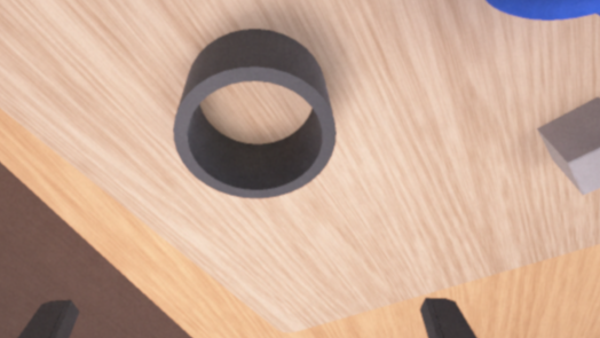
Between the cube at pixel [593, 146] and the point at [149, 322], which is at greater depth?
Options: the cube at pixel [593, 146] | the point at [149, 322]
the point at [149, 322]

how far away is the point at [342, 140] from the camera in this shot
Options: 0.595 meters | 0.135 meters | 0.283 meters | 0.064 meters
0.283 meters

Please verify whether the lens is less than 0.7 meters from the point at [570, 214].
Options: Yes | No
Yes

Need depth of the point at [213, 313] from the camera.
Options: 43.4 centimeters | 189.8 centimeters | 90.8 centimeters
43.4 centimeters

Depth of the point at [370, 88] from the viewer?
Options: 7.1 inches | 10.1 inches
10.1 inches

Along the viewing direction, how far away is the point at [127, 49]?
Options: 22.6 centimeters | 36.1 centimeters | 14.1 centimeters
22.6 centimeters

